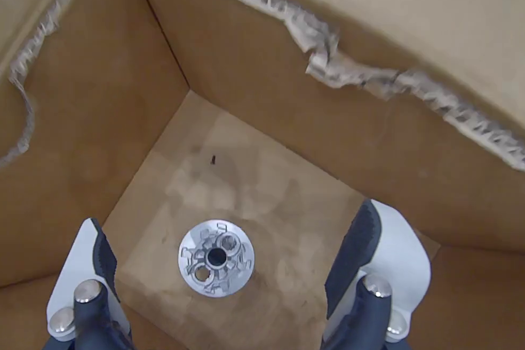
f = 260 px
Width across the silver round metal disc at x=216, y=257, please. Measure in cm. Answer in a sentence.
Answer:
The estimated width of the silver round metal disc at x=216, y=257 is 6.8cm.
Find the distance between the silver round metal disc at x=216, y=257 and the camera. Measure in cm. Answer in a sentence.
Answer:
In this image, the depth of the silver round metal disc at x=216, y=257 is roughly 23.1cm.
